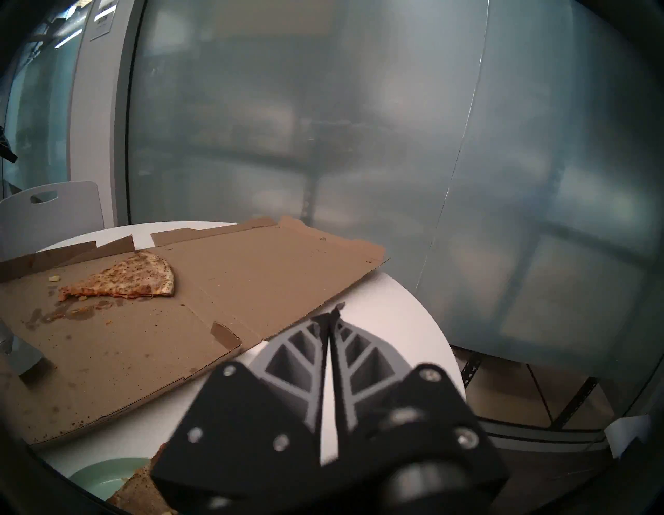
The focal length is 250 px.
Distance of the spot at <439, 205> relative to the spot at <279, 230> in cm?

About 51 cm apart.

Report the point-to-point distance between the spot at <332, 82> and the spot at <83, 174>. Give it in cm.

The distance is about 134 cm.

Tell me the distance between the spot at <557, 298> and the spot at <269, 17>. Give it in cm.

Just about 133 cm.

i need the depth for the spot at <83, 174>
Give it in cm.

It's roughly 108 cm from the lens.

How far is the spot at <132, 444> from where the picture was taken in cm?

The spot at <132, 444> sits about 19 cm away.

